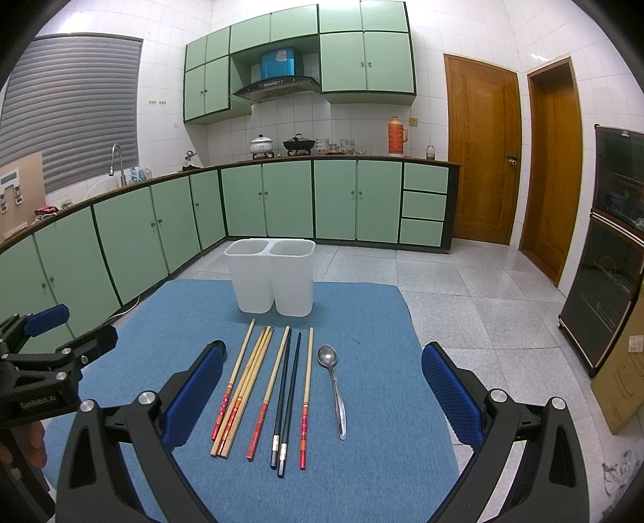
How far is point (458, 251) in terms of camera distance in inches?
80.65

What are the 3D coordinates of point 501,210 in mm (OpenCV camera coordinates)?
(1978, -695, 2130)

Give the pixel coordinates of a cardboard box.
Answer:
[624, 370]

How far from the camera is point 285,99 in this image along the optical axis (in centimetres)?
214.6

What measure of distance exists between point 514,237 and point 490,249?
50.8 centimetres

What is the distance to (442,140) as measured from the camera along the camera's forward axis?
6.548 feet

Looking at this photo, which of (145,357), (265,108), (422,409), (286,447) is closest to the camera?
(286,447)

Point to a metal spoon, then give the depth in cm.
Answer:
[334, 386], 29.8 cm

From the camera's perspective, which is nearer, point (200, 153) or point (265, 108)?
point (265, 108)

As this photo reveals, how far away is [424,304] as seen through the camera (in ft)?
4.373

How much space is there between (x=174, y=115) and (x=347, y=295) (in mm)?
2727

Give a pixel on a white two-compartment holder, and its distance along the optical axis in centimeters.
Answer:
(274, 280), 40.9 centimeters

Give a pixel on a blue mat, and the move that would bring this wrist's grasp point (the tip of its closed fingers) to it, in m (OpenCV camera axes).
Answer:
(382,402), offset (0.075, 0.125, 0.143)

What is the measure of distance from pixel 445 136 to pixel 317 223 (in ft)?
5.204

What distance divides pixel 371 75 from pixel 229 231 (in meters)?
2.015

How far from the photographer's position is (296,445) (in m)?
0.222

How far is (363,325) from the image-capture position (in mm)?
416

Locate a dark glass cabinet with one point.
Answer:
[608, 258]

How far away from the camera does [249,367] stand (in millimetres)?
326

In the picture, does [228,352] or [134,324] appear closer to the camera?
[228,352]

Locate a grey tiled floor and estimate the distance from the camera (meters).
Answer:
[463, 282], 1.539 meters

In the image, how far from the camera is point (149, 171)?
1.738 metres

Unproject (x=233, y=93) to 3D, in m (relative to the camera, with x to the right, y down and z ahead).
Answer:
(-0.849, -1.723, 1.792)
